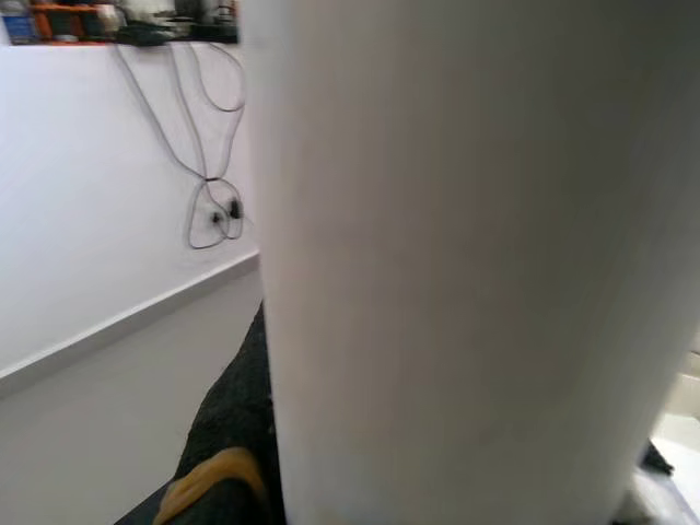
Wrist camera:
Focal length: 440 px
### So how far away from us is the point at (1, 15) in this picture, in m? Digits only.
0.844

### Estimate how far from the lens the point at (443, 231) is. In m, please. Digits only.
0.049

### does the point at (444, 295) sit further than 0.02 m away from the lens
yes

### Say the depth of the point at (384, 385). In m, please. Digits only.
0.058

